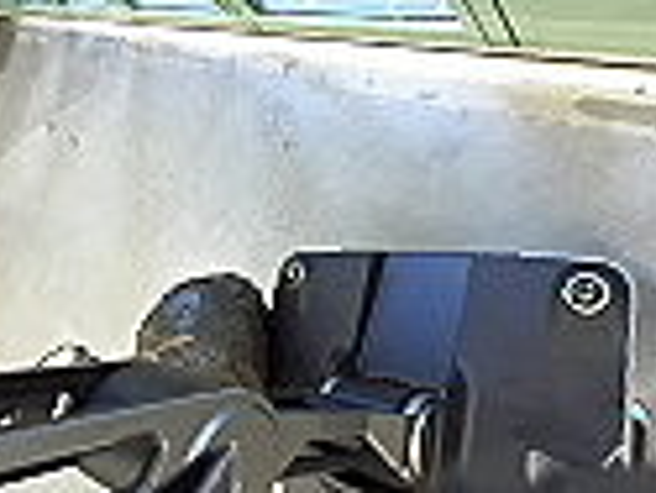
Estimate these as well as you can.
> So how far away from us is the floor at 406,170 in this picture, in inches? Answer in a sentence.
The distance from the camera to the floor at 406,170 is 46.2 inches.
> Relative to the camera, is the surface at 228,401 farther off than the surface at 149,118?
no
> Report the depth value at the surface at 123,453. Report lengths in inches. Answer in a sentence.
The camera's distance to the surface at 123,453 comes out to 13.8 inches.
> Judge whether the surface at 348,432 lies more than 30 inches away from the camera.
no
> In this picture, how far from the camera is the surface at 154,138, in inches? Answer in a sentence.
In this image, the depth of the surface at 154,138 is roughly 74.7 inches.
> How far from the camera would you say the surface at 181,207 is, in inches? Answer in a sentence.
The z-distance from the camera to the surface at 181,207 is 66.7 inches.
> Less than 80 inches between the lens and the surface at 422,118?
yes
